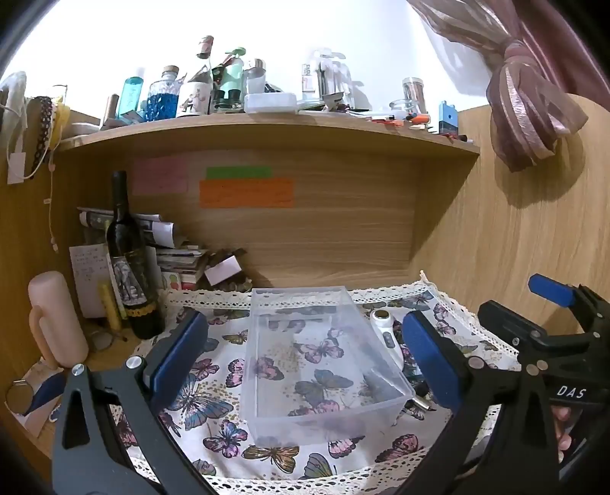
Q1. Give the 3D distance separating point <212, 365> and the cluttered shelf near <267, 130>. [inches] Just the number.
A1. 13.5

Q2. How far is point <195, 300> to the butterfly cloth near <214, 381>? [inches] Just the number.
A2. 7.5

